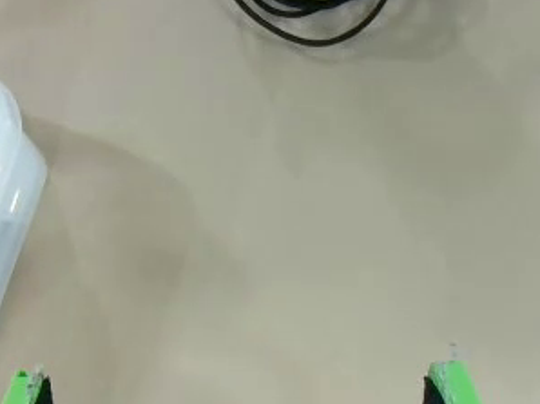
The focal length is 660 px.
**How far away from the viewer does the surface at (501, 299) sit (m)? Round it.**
About 0.40 metres from the camera.

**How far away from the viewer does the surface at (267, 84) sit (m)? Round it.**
About 0.43 metres from the camera.

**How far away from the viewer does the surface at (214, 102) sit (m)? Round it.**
About 0.43 metres from the camera.

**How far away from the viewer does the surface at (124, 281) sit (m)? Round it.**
About 0.41 metres from the camera.

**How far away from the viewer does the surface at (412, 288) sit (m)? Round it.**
About 0.40 metres from the camera.

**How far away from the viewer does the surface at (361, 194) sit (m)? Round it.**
About 0.41 metres from the camera.

